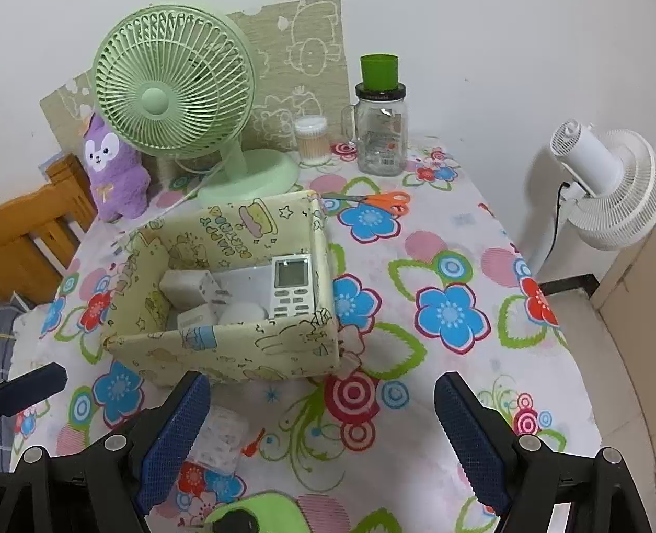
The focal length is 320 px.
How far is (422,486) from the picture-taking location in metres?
0.21

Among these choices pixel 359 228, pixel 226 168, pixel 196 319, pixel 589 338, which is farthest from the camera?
pixel 589 338

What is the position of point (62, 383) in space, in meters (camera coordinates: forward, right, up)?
(0.142, -0.169, -0.070)

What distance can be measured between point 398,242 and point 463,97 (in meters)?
0.39

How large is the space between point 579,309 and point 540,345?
1163mm

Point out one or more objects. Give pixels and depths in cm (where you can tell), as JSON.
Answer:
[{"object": "white floor fan", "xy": [601, 182]}, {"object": "pale yellow cartoon-print box", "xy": [230, 350], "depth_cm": 22.7}, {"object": "white remote", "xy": [290, 284], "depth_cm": 32.6}, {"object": "clear plastic case", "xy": [220, 436]}, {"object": "round white puck", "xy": [243, 313]}, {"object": "black car key", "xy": [233, 528], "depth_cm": 18.4}]

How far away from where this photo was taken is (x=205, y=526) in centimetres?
18.8

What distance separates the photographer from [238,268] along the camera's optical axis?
370mm

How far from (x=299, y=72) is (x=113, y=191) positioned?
38.6 cm

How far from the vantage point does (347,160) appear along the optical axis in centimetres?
53.4

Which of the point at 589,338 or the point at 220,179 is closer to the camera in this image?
the point at 220,179

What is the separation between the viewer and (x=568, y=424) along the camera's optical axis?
21.3 centimetres

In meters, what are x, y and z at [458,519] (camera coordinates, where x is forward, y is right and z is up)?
(0.182, 0.106, -0.199)

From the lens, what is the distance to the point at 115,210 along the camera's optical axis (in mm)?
497

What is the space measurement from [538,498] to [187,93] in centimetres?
39.3

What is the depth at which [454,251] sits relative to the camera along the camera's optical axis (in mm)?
370

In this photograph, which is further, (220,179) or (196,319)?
(220,179)

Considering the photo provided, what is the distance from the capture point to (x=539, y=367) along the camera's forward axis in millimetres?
258
